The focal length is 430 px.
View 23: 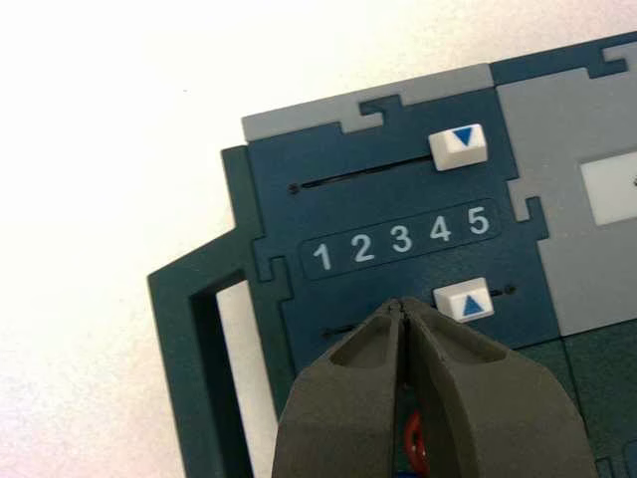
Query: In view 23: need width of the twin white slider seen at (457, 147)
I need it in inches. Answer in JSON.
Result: {"answer_in": 0.8}
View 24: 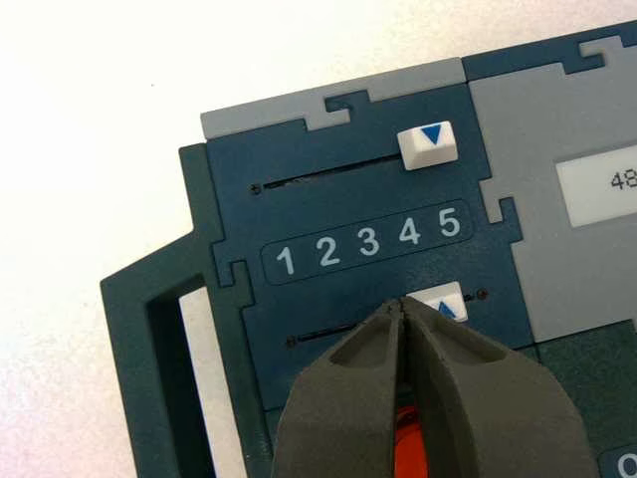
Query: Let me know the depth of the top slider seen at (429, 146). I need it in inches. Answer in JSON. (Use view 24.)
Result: {"answer_in": 5.7}
